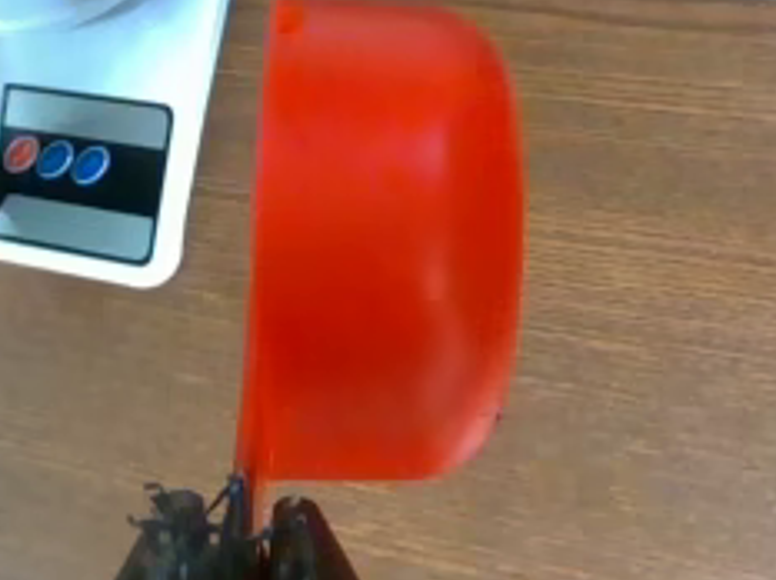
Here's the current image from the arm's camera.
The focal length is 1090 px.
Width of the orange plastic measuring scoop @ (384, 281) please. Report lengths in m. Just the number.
0.025

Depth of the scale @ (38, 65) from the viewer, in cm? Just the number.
39.0

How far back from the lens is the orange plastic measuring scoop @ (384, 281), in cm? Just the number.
9.4

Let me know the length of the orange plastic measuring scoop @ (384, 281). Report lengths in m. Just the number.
0.045

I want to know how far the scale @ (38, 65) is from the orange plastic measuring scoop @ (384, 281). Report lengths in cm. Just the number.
31.3

